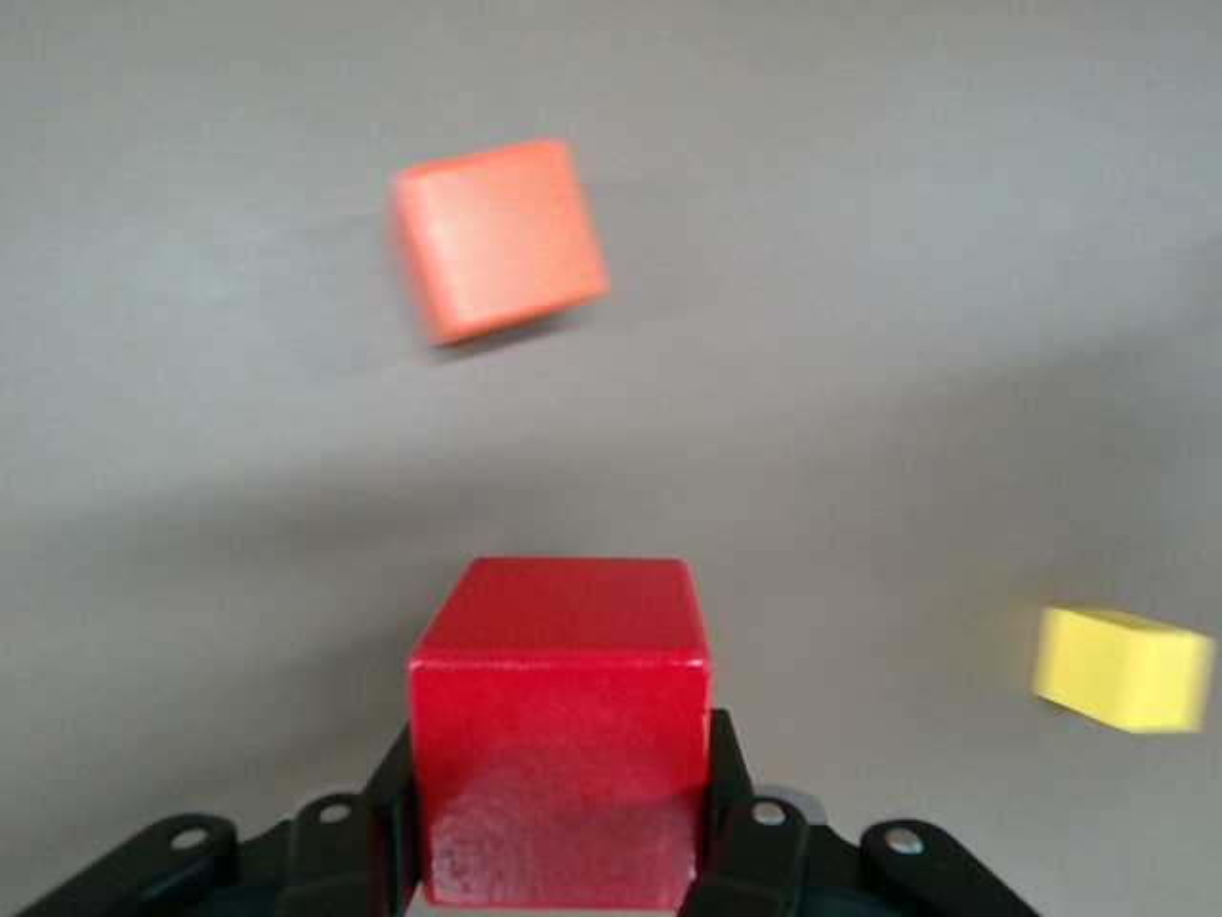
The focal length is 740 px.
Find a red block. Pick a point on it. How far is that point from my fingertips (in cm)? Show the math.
Where the fingertips would meet: pixel (570, 746), depth ~ 16.4 cm
Red block: pixel (558, 673), depth ~ 12.6 cm
Ahead = object depth - fingertip depth = 12.6 - 16.4 = -3.8 cm
Right of the fingertips ~ 0.0 cm
Down from the fingertips ~ -2.7 cm
Distance = sqrt(ahead**2 + right**2 + down**2) = sqrt((-3.8)**2 + 0.0**2 + (-2.7)**2) = 4.7 cm
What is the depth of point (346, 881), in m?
0.095
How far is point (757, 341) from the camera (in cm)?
31.8
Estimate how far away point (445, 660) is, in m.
0.126
